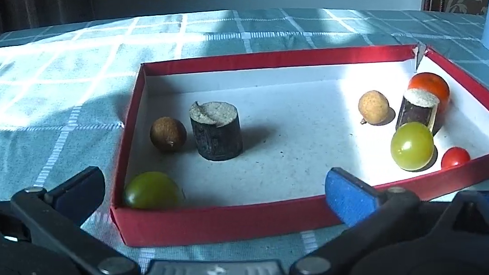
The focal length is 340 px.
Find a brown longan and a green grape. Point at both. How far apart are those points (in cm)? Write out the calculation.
Brown longan: pixel (169, 135), depth ≈ 23.4 cm
Green grape: pixel (153, 191), depth ≈ 16.6 cm
Offset across the image ≈ 2.0 cm
Depth offset = 23.4 - 16.6 = 6.8 cm
Total distance = √(offset across the image² + depth offset²) = √(2.0² + 6.8²) = 7.1 cm
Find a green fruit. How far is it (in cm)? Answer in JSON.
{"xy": [412, 146], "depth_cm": 19.5}
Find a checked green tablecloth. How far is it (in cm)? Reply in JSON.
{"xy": [22, 96], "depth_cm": 33.4}
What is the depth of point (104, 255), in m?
0.063
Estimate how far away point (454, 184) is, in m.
0.175
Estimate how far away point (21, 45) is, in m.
0.508
